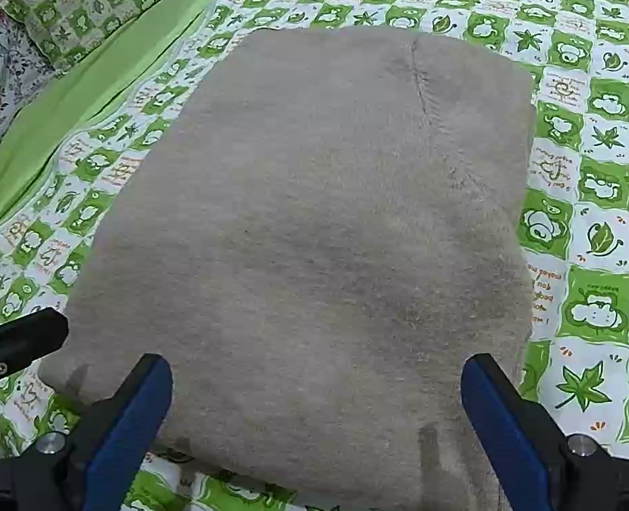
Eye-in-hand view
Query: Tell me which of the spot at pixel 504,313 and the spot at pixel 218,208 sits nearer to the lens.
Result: spot at pixel 504,313
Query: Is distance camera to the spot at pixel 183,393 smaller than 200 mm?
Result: Yes
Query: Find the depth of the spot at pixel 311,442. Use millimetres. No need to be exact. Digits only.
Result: 151
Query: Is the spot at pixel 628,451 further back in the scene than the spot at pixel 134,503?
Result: No
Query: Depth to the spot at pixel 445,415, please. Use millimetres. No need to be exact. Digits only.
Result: 144
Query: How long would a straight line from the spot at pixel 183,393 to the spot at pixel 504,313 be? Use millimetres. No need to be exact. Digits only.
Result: 136
